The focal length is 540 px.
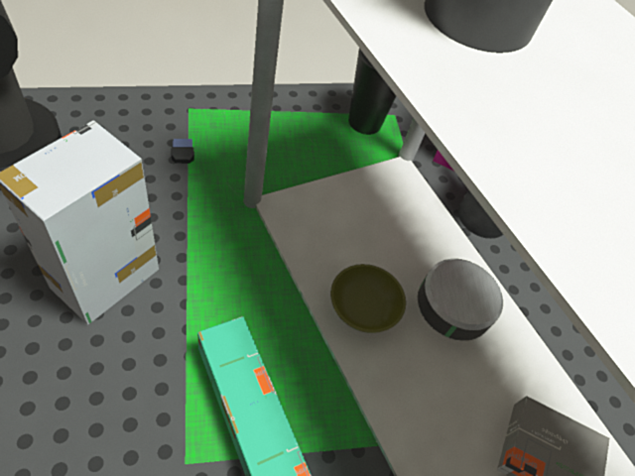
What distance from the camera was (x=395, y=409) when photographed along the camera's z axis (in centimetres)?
51.8

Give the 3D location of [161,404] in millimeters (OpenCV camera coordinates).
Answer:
(-142, 151, 494)

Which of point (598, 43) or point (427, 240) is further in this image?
point (427, 240)

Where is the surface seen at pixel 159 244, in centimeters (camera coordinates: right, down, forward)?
(-17.1, 0.7, 58.8)

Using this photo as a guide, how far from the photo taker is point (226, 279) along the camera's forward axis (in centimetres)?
57.7

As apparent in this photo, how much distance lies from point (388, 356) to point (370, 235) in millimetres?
148

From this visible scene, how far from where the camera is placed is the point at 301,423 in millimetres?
503

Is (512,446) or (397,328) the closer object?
(512,446)

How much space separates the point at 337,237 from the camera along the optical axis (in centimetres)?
62.3

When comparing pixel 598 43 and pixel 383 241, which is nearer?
pixel 598 43

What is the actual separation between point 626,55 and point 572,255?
0.192 metres

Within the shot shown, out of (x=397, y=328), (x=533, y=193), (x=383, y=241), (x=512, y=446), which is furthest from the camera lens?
(x=383, y=241)

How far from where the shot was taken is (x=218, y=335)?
49.9 cm

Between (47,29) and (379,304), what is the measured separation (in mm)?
1678

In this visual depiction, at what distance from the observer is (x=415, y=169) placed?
70.4cm

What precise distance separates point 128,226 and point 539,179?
13.44 inches

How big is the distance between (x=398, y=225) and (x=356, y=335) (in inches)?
6.16

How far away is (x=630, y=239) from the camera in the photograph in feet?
0.889

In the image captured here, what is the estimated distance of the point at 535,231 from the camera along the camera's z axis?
26.4cm

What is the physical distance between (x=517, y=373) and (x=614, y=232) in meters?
0.326

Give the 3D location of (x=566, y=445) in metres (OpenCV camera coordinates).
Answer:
(0.226, 0.189, 0.494)

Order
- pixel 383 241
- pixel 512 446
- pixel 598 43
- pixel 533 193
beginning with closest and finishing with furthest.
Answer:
pixel 533 193 → pixel 598 43 → pixel 512 446 → pixel 383 241

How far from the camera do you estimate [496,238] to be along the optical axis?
66.8 centimetres
